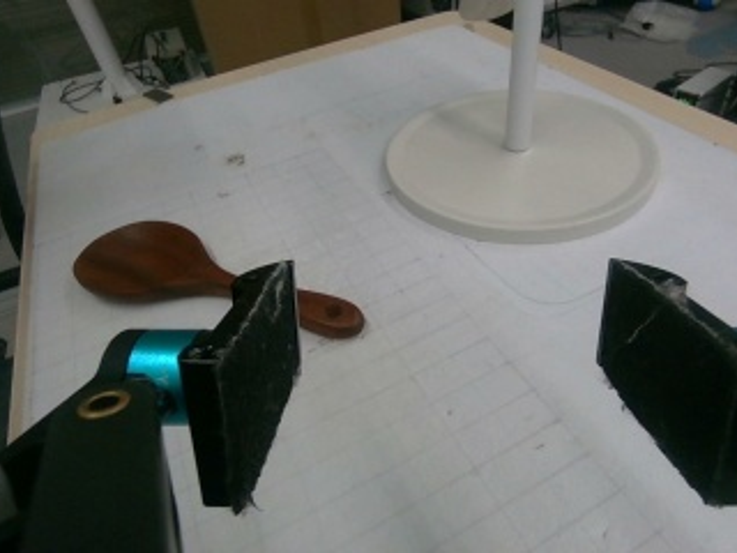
<question>Checking: how far is the point at [551, 282] from my camera right now, in centimeters?</question>
<answer>about 30 cm</answer>
<question>What is the distance between the camera and the point at [351, 496], in centimeters?</question>
<answer>about 22 cm</answer>
<question>What distance is the point at [731, 111] from the camera at, in centimeters?</question>
<answer>about 142 cm</answer>
<question>What is the depth value of the point at [461, 28], in centimeters?</question>
<answer>about 63 cm</answer>
<question>How far is the point at [606, 427] away from the point at [461, 28], in centimeters?</question>
<answer>about 56 cm</answer>
